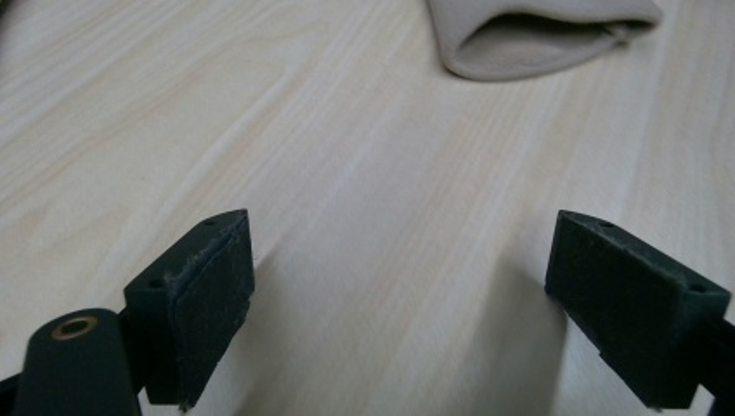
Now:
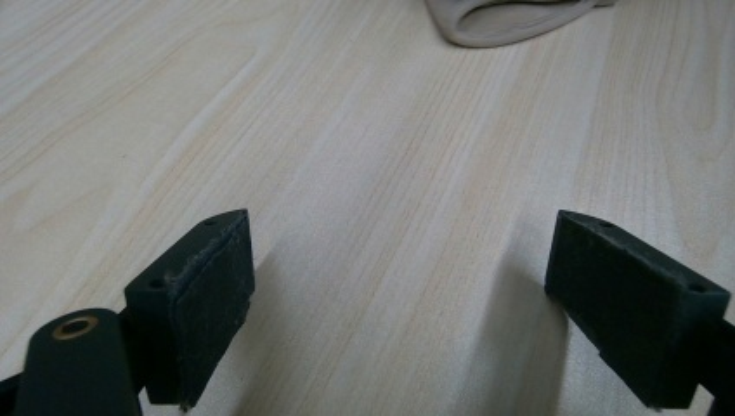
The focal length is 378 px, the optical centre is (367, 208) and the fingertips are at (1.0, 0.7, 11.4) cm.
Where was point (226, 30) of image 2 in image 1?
[254, 47]
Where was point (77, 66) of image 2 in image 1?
[101, 79]
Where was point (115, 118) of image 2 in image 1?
[136, 137]
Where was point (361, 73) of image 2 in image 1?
[392, 101]
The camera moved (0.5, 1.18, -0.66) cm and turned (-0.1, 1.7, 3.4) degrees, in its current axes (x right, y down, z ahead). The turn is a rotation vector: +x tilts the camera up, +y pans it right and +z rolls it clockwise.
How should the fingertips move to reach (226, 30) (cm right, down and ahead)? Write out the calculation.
Match in image 1: (254, 47)
Lens distortion: small
With the camera's turn undone = (254, 47) rotated by (0.1, -1.7, -3.4) degrees = (232, 52)
Parallax in y = 52 - 30 = 22 px
Pixels from centre = 52 - 208 = -156 px
Depth = (focal length * move down - pixels from centre * move ahead) / parallax = (378 * 1.18 - (-156) * (-0.66)) / 22 = (446.04 - 102.96) / 22 = 343.08 / 22 = 15.6 cm
Right of the camera = (x - centre x) * depth / focal length = (226 - 367) * 15.6 / 378 = -5.8 cm
Down from the camera = (y - centre y) * depth / focal length = (30 - 208) * 15.6 / 378 = -7.3 cm
From the fingertips = (right, down, depth) - fingertips = (-5.8, -7.3, 15.6) - (1.0, 0.7, 11.4) = (-6.8, -8.0, 4.2) cm
Between the fingers? no
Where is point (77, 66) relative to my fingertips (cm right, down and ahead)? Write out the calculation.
Match in image 1: (101, 79)
Lens distortion: small
With the camera's turn undone = (101, 79) rotated by (0.1, -1.7, -3.4) degrees = (76, 92)
Parallax in y = 92 - 66 = 26 px
Pixels from centre = 92 - 208 = -116 px
Depth = (focal length * move down - pixels from centre * move ahead) / parallax = (378 * 1.18 - (-116) * (-0.66)) / 26 = (446.04 - 76.56) / 26 = 369.48 / 26 = 14.2 cm
Right of the camera ~ -11.1 cm
Down from the camera ~ -5.4 cm
From the fingertips = (right, down, depth) - fingertips = (-11.1, -5.4, 14.2) - (1.0, 0.7, 11.4) = (-12.1, -6.1, 2.8) cm
Between the fingers? no
